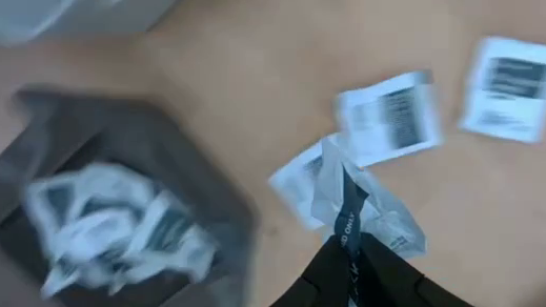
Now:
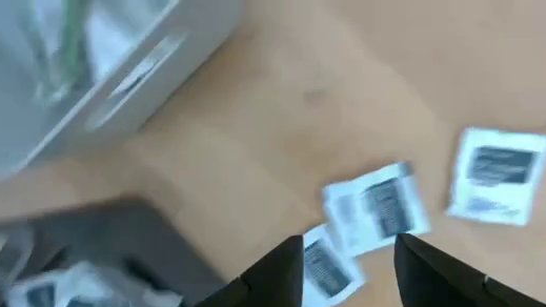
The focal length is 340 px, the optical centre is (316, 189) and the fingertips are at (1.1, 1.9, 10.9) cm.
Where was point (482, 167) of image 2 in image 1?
[499, 80]
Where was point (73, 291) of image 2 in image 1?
[88, 193]
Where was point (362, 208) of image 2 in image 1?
[377, 117]
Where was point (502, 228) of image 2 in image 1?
[512, 144]
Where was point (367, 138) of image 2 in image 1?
[386, 47]
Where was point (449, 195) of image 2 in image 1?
[464, 106]
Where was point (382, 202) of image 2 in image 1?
[397, 112]
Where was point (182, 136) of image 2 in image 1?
[195, 37]
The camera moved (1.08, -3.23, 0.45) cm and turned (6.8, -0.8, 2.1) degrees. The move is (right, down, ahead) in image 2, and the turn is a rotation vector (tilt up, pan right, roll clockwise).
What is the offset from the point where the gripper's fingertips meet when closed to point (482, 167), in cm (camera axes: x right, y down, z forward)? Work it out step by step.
Same point in image 1: (499, 80)
Lens distortion: small
Corrected for the turn = (499, 80) rotated by (-6.8, 0.8, -2.1) degrees = (496, 116)
Parallax in y = 116 - 167 = -51 px
Pixels from centre = 116 - 189 = -73 px
Depth = (focal length · move down - pixels from centre · move ahead) / parallax = (340 · (-3.23) - (-73) · 0.45) / (-51) = (-1098.2 - (-32.85)) / (-51) = -1065.35 / (-51) = 20.9 cm
Right of the camera ≈ 10.4 cm
Down from the camera ≈ -1.3 cm
From the fingertips = (right, down, depth) - fingertips = (10.4, -1.3, 20.9) - (1.1, 1.9, 10.9) = (9.3, -3.2, 10.0) cm
If I closed now, would that point be between the fingertips? no
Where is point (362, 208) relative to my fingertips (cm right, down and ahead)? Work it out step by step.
Same point in image 1: (377, 117)
Lens distortion: small
Corrected for the turn = (377, 117) rotated by (-6.8, 0.8, -2.1) degrees = (379, 156)
Parallax in y = 156 - 208 = -52 px
Pixels from centre = 156 - 189 = -33 px
Depth = (focal length · move down - pixels from centre · move ahead) / parallax = (340 · (-3.23) - (-33) · 0.45) / (-52) = (-1098.2 - (-14.85)) / (-52) = -1083.35 / (-52) = 20.8 cm
Right of the camera = (x - centre x) · depth / focal length = (362 - 316) · 20.8 / 340 = 2.8 cm
Down from the camera = (y - centre y) · depth / focal length = (208 - 189) · 20.8 / 340 = 1.2 cm
From the fingertips = (right, down, depth) - fingertips = (2.8, 1.2, 20.8) - (1.1, 1.9, 10.9) = (1.7, -0.7, 9.9) cm
If I closed now, would that point be between the fingertips? no
